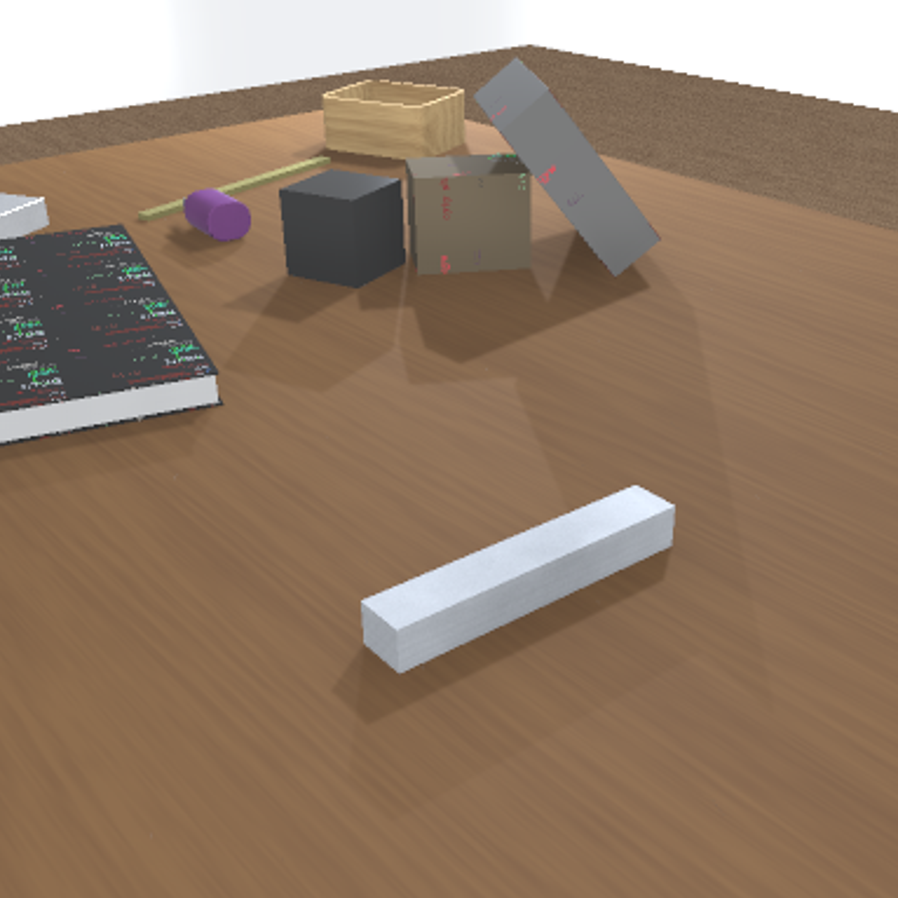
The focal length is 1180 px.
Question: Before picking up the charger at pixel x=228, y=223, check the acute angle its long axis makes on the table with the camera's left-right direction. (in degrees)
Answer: 56 degrees

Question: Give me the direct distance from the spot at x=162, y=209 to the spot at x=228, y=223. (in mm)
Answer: 73 millimetres

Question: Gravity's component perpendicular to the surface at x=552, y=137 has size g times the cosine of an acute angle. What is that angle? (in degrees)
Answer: 90 degrees

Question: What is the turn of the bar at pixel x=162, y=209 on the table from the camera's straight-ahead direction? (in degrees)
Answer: 37 degrees

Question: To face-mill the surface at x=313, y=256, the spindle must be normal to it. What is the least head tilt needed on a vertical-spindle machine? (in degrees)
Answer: 90 degrees

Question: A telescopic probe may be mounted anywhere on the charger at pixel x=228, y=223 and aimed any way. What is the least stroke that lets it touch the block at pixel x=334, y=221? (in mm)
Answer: 61 millimetres

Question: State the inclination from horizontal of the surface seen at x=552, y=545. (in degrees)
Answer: 1 degree

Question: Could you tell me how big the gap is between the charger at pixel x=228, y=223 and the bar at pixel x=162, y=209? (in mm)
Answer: 20 millimetres

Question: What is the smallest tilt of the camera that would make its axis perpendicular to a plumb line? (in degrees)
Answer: 27 degrees

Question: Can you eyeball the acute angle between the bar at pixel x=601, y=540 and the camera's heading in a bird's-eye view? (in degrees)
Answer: 54 degrees

